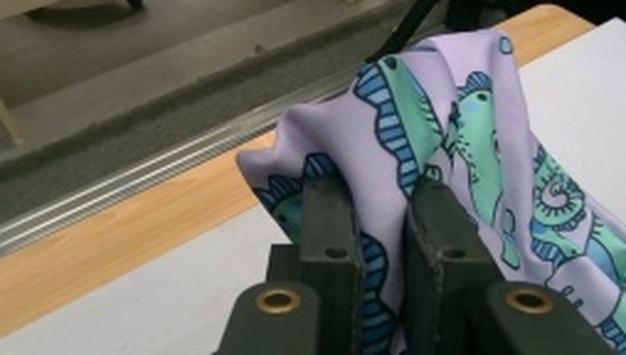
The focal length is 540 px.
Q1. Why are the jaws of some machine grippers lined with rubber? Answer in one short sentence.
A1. Rubber adds grip and helps keep objects from slipping or getting scratched.

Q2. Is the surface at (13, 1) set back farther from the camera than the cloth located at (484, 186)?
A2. Yes

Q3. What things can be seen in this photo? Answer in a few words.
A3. Patterned cloth, gripper jaws, wooden-edged table, white sheet

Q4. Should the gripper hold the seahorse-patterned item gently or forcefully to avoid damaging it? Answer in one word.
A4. Gently

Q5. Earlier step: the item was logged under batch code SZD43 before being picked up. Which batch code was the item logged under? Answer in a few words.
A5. Batch code SZD43

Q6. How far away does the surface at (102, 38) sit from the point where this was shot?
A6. 1732 mm

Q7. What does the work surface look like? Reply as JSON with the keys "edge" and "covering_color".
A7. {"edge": "light wood", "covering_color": "white"}

